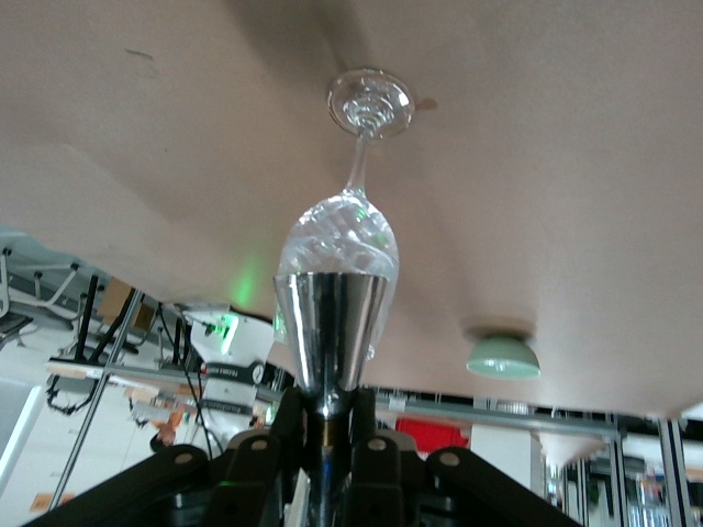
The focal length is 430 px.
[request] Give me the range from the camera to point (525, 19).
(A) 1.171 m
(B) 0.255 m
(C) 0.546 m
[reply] B
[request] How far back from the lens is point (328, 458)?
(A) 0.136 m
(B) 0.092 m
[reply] A
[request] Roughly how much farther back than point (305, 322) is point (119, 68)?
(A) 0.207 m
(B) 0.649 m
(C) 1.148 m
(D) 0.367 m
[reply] A
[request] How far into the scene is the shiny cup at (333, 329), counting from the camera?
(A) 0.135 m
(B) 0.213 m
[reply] A
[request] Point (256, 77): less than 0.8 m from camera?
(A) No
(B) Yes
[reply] B
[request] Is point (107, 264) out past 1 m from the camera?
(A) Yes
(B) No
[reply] B
